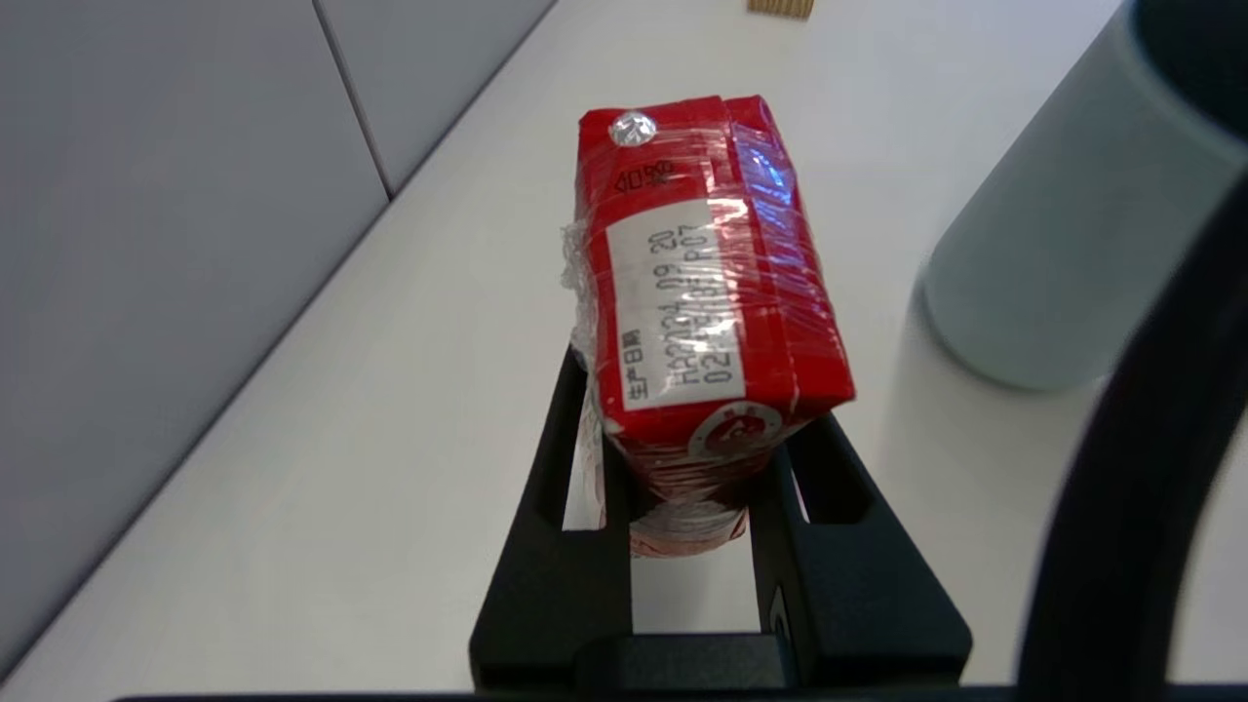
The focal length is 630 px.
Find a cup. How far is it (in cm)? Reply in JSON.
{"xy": [1063, 224], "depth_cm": 15.7}
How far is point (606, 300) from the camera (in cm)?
10.0
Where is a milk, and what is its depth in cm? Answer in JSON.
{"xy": [707, 293], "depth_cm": 9.6}
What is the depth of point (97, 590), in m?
0.173
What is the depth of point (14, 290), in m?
0.129
